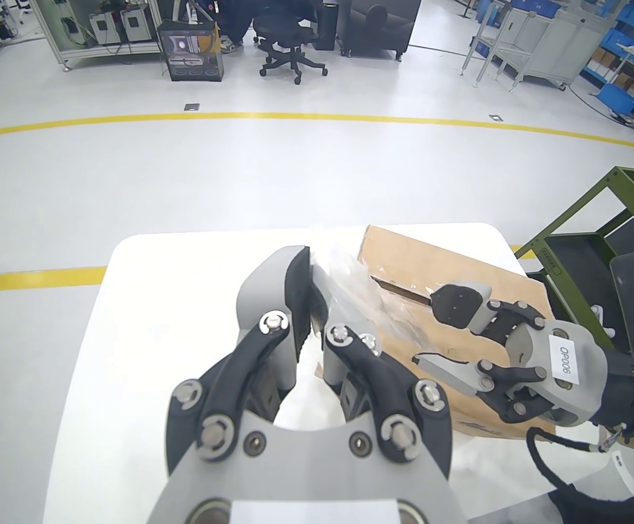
<question>Find the distance between point (266, 284) and the camera. I need it in feet.</question>
<answer>0.4 feet</answer>
<question>Along the viewing direction, how far away is point (92, 300) in feet?</question>
<answer>3.5 feet</answer>
<question>Which is farther out, point (251, 241) or point (497, 79)?</question>
<answer>point (497, 79)</answer>
<question>Estimate depth: point (494, 125). I need it in feet.</question>
<answer>8.0 feet</answer>
<question>distance from camera to point (286, 82) in feet?</question>
<answer>8.0 feet</answer>
<question>Determine the distance from point (92, 300) to point (266, 284). I need it in feet.</question>
<answer>4.6 feet</answer>
<question>Point (110, 226) is how far from the camera in feet?</question>
<answer>4.3 feet</answer>
